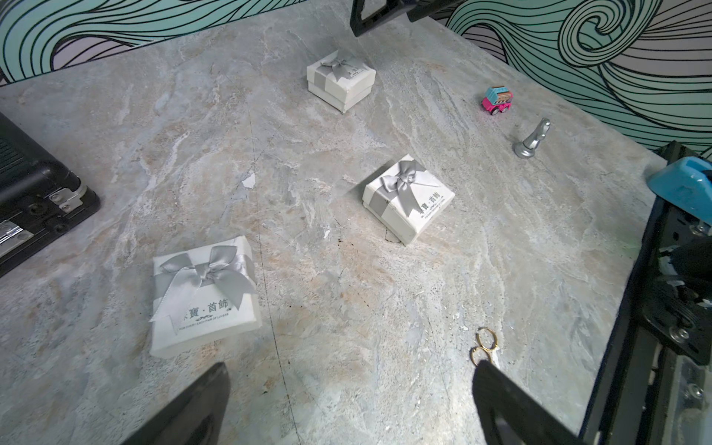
Which one is physically more compact, the small pink-and-teal toy car or the box at pixel column 406, row 197?
A. the box
B. the small pink-and-teal toy car
B.
Is the small pink-and-teal toy car sitting left or right of the bow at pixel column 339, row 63 in the photo?
A. left
B. right
B.
From the bow at pixel column 339, row 63 to the box at pixel column 406, row 197: what is the 3D move in camera-relative left/right, up/down and forward/back?
A. left 7.7 centimeters, down 19.6 centimeters, back 9.7 centimeters
B. right 7.7 centimeters, up 19.6 centimeters, back 9.7 centimeters
C. left 7.7 centimeters, up 19.6 centimeters, back 9.7 centimeters
D. right 7.7 centimeters, down 19.6 centimeters, back 9.7 centimeters
D.
Which is it in the photo: is the box at pixel column 406, row 197 up or down from the small pink-and-teal toy car?
A. down
B. up
A.
With respect to the box at pixel column 406, row 197, where is the small pink-and-teal toy car in depth from the camera: farther or closer?
A. closer
B. farther
B.
